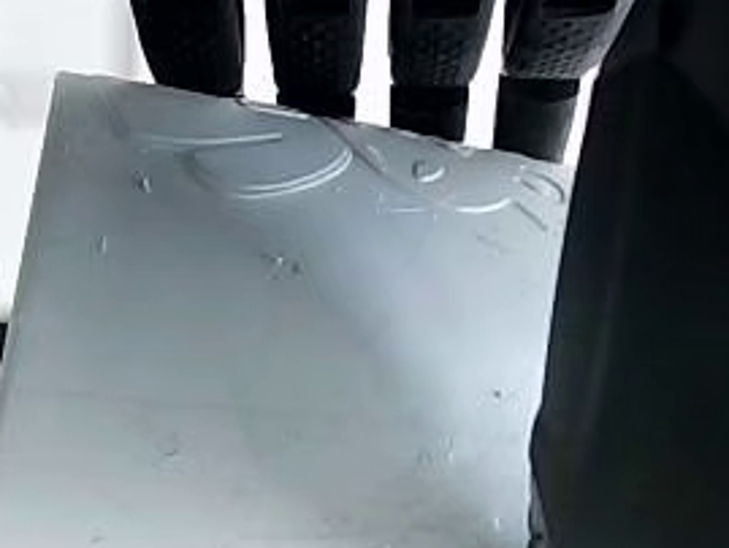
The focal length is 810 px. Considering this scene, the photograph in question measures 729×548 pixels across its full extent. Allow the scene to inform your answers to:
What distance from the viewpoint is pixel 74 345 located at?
88 mm

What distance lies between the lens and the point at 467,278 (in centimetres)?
10.1

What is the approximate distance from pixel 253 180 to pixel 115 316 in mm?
24

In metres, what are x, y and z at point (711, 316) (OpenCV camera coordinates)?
(0.023, 0.003, 0.055)

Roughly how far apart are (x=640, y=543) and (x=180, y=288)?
0.054 m

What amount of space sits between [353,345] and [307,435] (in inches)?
0.44

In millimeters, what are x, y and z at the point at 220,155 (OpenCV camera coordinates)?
(-18, -15, 100)

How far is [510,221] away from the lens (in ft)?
0.347

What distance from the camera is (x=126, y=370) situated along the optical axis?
0.089m

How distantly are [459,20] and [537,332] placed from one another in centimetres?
4.8

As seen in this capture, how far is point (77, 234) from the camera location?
0.091 meters

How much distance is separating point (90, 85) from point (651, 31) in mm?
70

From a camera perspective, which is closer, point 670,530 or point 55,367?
point 670,530

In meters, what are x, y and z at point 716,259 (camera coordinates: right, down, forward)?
(0.023, -0.001, 0.053)

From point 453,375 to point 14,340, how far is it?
49 mm

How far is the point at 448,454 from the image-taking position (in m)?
0.094

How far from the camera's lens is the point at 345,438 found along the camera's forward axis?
93mm

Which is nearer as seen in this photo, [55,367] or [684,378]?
[684,378]

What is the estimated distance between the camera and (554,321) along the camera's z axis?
0.075 metres

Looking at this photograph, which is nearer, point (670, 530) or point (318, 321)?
point (670, 530)

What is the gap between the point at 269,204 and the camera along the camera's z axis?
0.324ft
